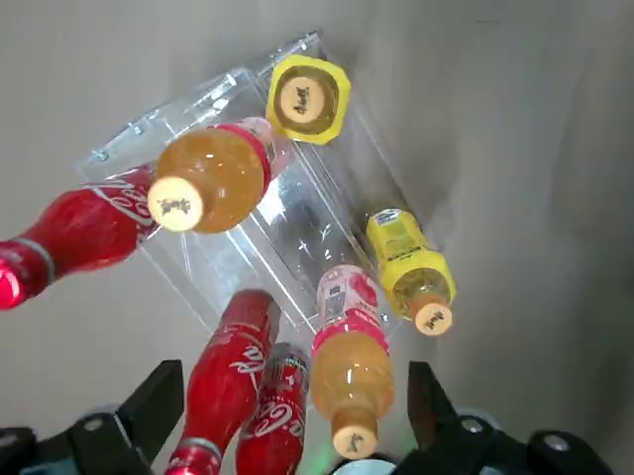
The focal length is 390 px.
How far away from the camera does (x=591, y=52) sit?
1.385ft

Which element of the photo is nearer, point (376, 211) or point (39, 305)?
point (376, 211)

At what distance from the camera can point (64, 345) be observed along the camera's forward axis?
58.5 centimetres

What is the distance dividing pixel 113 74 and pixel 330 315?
37.8cm

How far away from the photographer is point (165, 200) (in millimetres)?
191

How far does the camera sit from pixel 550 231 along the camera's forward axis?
0.49 metres

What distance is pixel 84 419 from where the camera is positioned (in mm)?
97

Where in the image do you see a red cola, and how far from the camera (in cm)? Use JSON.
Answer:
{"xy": [236, 360], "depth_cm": 26.9}

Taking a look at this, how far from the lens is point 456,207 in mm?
488

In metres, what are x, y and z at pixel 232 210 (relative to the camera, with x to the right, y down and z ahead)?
(-0.052, -0.020, 0.230)

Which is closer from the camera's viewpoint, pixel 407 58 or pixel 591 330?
pixel 407 58

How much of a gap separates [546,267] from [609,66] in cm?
24.6

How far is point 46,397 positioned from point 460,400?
26.20 inches

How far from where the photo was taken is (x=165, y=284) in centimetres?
54.4

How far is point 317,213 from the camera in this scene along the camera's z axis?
496mm

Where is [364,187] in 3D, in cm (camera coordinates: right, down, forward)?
(5.7, -7.0, 48.3)

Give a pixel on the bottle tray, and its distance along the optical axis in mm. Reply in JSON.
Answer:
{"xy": [297, 217], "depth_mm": 499}

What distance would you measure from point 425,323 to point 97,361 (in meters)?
0.53
